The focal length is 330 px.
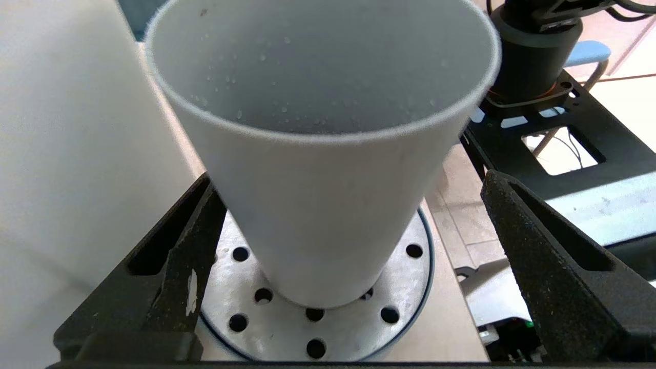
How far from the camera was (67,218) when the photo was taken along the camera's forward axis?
0.266 feet

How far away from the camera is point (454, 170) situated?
125.1 cm

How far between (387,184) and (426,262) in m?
0.109

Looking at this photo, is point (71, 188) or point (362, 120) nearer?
point (71, 188)

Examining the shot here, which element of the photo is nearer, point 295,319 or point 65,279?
point 65,279

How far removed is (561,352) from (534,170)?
0.927 ft

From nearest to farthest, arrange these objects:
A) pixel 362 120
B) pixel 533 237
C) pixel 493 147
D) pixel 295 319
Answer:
pixel 533 237
pixel 362 120
pixel 295 319
pixel 493 147

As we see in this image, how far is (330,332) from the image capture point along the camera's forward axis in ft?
0.456

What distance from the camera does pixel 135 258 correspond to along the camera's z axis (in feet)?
0.273

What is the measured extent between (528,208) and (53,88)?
132 millimetres

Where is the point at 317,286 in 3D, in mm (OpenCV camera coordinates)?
(-4, 33, 112)

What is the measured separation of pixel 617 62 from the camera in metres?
1.608

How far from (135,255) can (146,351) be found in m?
0.029

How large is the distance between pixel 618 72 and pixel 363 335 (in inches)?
86.62

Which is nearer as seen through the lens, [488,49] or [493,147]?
[488,49]

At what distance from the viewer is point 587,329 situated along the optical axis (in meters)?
0.073

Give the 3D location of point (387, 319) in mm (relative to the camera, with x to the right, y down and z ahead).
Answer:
(26, 58, 146)

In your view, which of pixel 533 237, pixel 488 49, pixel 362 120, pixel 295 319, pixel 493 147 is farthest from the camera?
pixel 493 147

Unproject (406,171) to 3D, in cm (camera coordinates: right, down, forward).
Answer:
(1.5, -0.3, 6.3)

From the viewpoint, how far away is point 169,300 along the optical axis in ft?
0.257

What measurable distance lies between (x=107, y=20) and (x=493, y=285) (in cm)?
80.2

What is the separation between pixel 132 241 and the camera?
0.365 ft

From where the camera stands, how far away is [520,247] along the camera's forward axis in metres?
0.099
